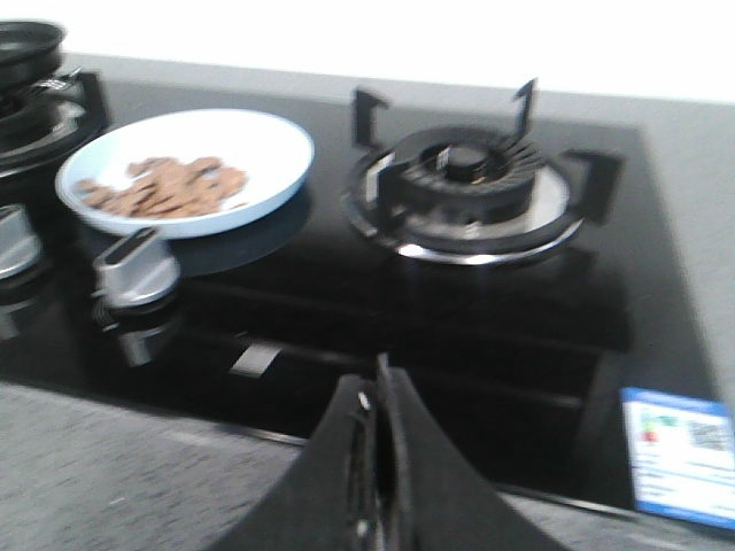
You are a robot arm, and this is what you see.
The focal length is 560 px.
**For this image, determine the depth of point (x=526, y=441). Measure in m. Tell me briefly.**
Close to 0.258 meters.

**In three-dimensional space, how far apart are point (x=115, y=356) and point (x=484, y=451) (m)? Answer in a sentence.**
It's about 0.195 meters.

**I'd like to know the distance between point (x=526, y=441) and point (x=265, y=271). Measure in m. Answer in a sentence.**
The distance is about 0.187 meters.

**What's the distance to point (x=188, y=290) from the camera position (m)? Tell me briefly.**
Depth: 0.346 meters.

